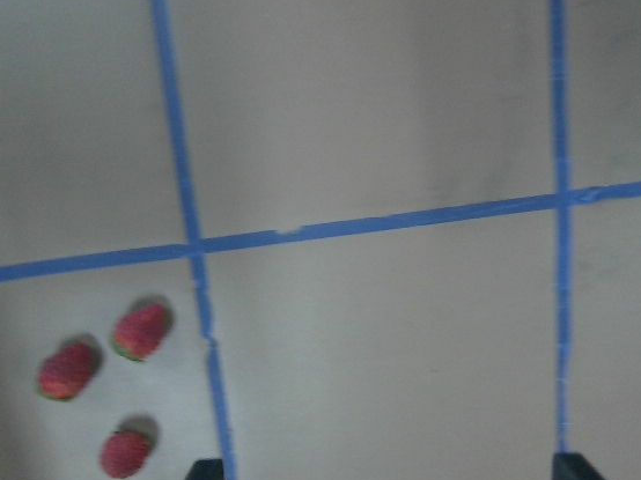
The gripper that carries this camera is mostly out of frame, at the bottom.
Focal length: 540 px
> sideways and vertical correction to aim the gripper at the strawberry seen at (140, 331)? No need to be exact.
14 cm to the left; 0 cm up
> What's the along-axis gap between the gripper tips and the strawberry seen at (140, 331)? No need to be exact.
roughly 18 cm
